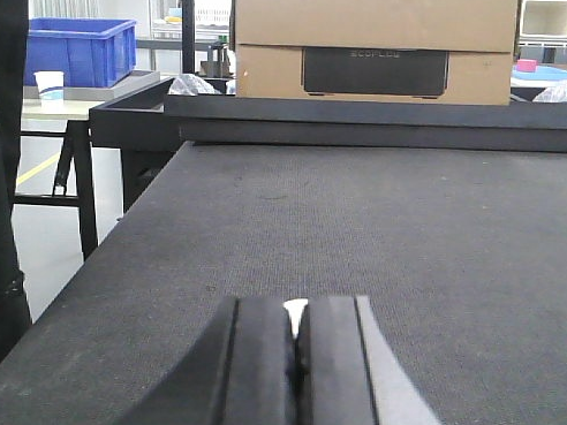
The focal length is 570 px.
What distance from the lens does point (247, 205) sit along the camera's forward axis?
679 millimetres

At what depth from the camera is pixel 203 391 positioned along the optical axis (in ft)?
0.269

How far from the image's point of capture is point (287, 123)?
37.20 inches

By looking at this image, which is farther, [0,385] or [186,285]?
[186,285]

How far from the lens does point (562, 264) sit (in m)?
0.530

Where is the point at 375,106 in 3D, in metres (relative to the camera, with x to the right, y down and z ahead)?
(0.153, -0.177, 0.939)

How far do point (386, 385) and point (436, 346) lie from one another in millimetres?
347

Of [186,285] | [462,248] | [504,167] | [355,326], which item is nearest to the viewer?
[355,326]

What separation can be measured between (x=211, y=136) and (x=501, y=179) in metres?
0.459

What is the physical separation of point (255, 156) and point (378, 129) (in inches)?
8.60

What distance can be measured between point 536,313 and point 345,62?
61.0 centimetres

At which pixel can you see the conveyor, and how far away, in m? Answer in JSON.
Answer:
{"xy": [413, 232], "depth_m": 0.605}

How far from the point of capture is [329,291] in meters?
0.483

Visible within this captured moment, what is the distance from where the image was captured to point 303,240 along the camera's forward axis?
0.585 m

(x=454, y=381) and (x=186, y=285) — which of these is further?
(x=186, y=285)

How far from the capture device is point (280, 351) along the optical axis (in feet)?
0.294

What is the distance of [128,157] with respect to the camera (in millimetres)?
1433

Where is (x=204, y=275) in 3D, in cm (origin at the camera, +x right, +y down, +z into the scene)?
(-7.0, 5.6, 50.7)
